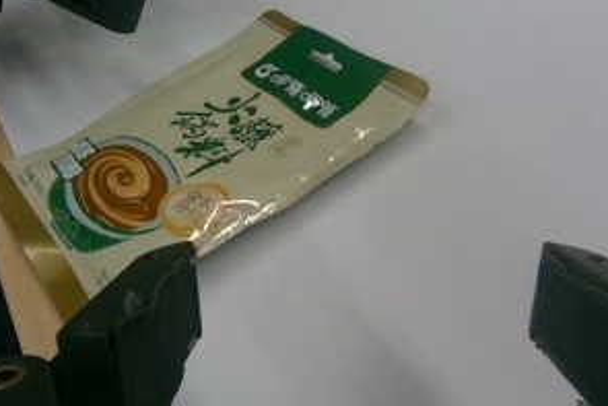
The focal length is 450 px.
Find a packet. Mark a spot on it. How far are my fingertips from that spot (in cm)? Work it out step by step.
Where the fingertips would meet: pixel (362, 268), depth ≈ 11.2 cm
Packet: pixel (225, 141), depth ≈ 21.1 cm
Forward = object depth - fingertip depth = 21.1 - 11.2 = 9.9 cm
Right of the fingertips ≈ -5.6 cm
Down from the fingertips ≈ -5.4 cm
Straight-line distance = √(forward² + right² + down²) = √(9.9² + (-5.6)² + (-5.4)²) = 12.6 cm
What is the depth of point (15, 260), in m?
0.202
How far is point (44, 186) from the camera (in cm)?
20.5
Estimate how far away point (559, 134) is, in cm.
21.0
